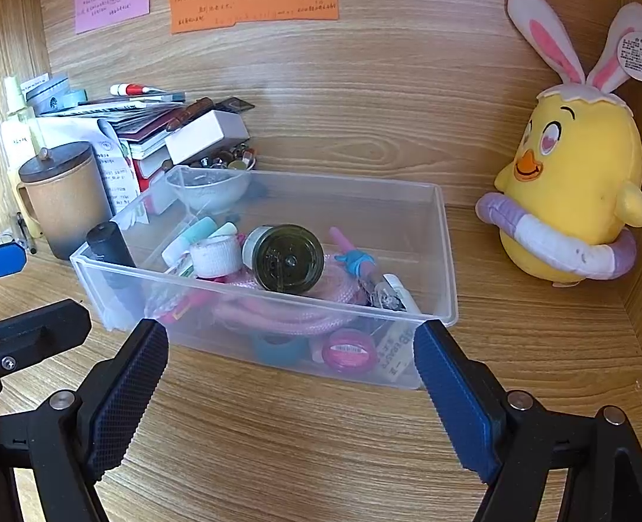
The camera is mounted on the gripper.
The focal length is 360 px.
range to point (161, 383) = 232 millimeters.
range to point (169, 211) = 339 millimeters.
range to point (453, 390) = 83 millimeters.
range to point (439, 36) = 310 millimeters.
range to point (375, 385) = 234 millimeters.
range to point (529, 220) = 245 millimeters.
